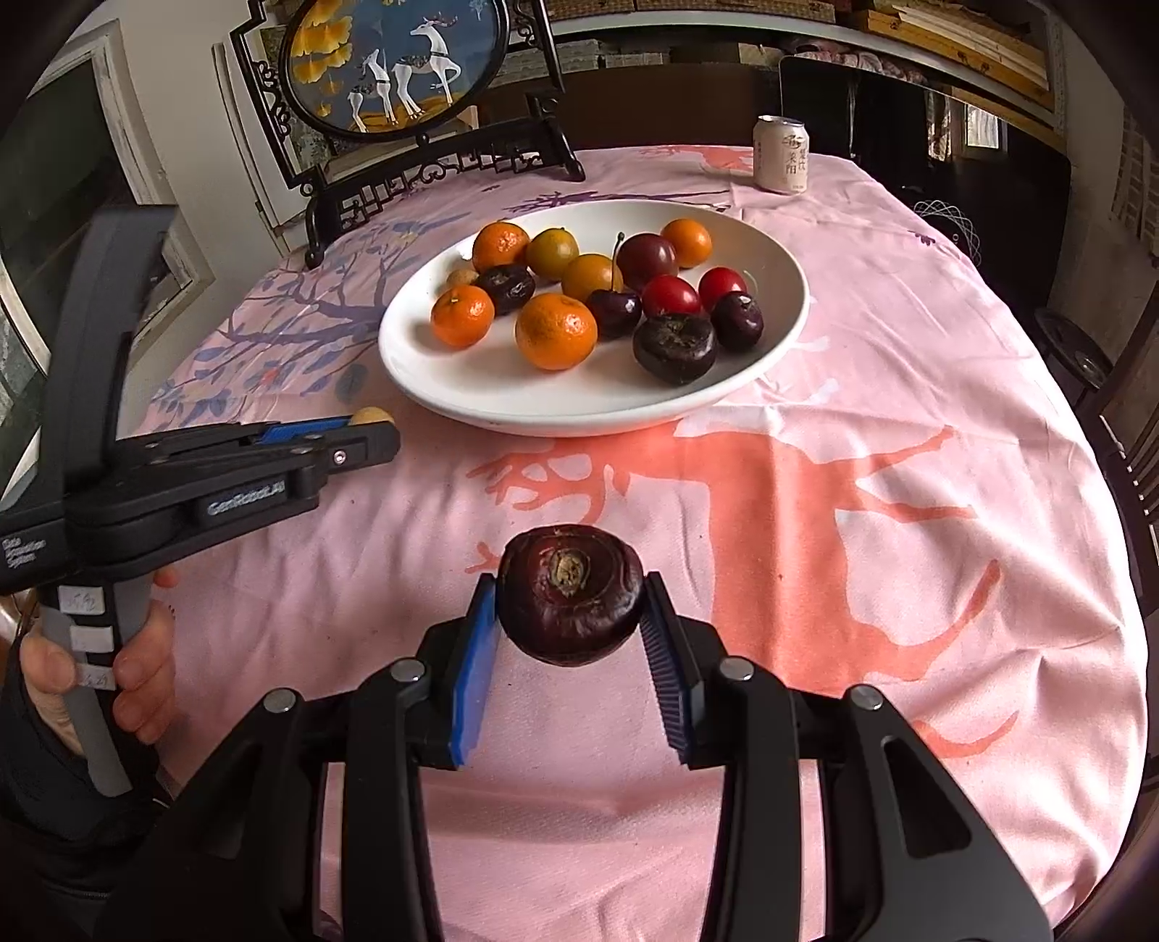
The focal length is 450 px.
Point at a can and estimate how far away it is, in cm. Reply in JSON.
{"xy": [779, 138], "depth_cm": 33.6}
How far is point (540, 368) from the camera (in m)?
0.234
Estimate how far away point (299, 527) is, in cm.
20.3
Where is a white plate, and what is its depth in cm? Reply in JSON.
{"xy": [484, 384], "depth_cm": 23.3}
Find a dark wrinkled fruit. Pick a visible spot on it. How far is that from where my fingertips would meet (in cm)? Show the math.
Where the fingertips would meet: pixel (577, 596), depth ≈ 12.9 cm
Dark wrinkled fruit: pixel (569, 583), depth ≈ 11.1 cm
Forward = object depth - fingertip depth = 11.1 - 12.9 = -1.8 cm
Right of the fingertips ≈ -0.2 cm
Down from the fingertips ≈ -0.9 cm
Total distance = √(forward² + right² + down²) = √((-1.8)² + (-0.2)² + (-0.9)²) = 2.0 cm
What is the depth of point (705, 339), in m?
0.195
